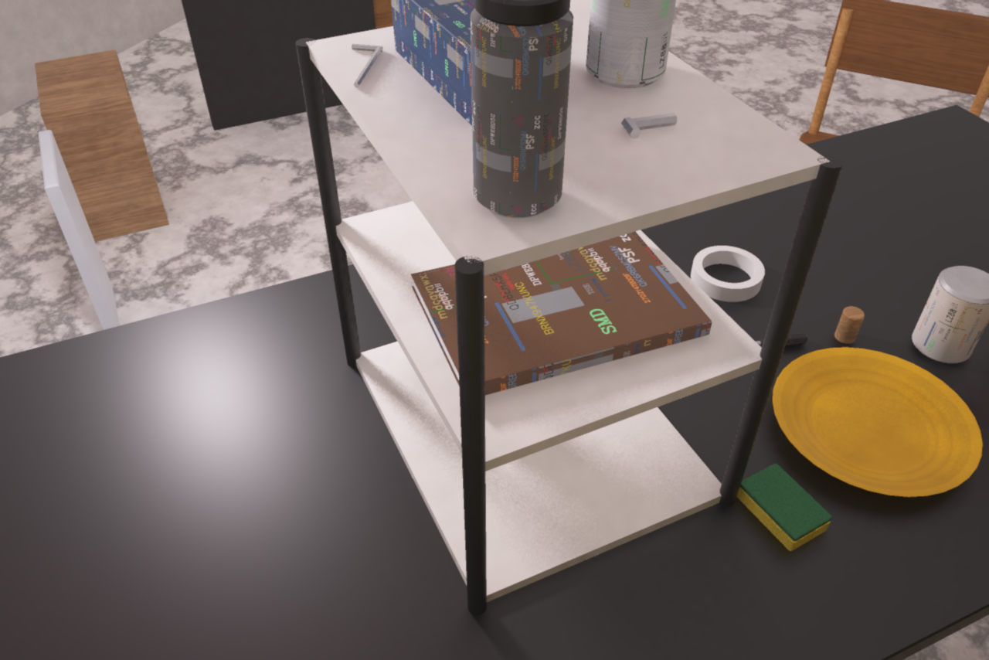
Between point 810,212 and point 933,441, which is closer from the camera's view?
point 810,212

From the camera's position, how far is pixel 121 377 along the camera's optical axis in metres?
1.082

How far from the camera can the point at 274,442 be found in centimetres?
100.2

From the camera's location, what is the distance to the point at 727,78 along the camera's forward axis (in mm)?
3731

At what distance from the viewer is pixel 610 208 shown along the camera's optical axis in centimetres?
60.5

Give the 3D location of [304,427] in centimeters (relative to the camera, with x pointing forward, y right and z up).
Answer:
(102.0, -23.0, -11.8)

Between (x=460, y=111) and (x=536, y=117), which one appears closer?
(x=536, y=117)

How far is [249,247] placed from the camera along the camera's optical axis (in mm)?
2800

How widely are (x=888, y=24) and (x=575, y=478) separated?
5.989 ft

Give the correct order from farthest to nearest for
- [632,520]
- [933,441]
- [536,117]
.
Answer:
[933,441]
[632,520]
[536,117]

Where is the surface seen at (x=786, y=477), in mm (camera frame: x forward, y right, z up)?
(934, 323, -164)

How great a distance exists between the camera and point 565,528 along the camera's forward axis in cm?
89.9

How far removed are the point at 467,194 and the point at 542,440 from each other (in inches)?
8.85

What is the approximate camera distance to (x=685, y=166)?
2.123ft

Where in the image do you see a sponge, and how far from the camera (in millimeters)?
[783, 506], 905 millimeters

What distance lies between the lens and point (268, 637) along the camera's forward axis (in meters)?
0.820

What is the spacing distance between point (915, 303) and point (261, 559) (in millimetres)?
936

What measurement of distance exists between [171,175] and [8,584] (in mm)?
2513
